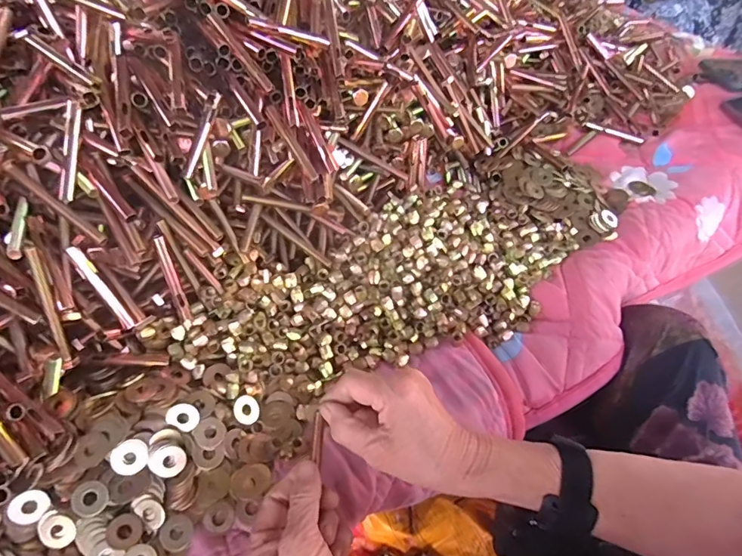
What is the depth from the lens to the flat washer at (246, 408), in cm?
40.7
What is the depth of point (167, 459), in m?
0.37
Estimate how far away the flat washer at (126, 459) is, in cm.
36.2
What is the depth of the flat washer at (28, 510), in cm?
34.5
